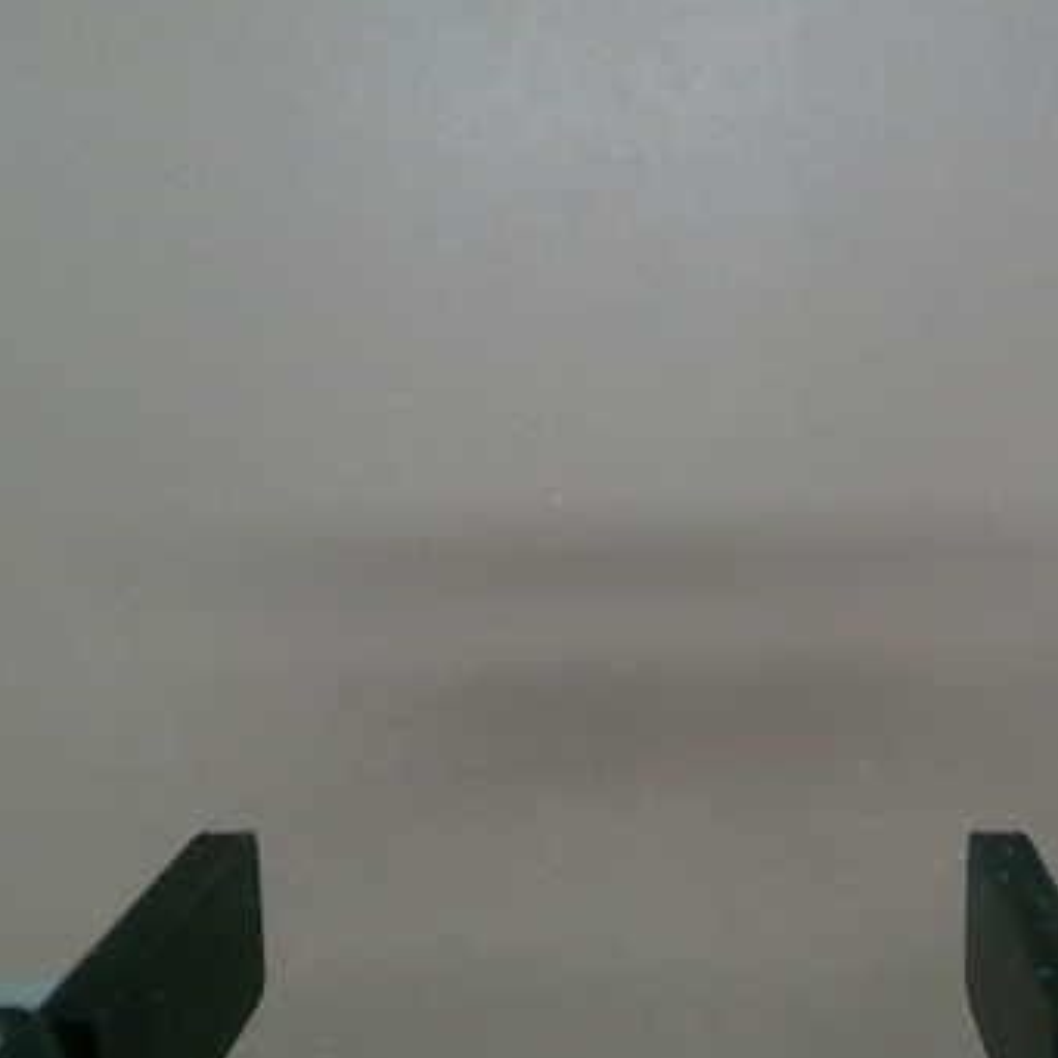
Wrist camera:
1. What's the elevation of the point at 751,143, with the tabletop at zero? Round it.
0 in
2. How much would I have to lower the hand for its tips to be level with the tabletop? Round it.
16 in
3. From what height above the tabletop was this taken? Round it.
22 in
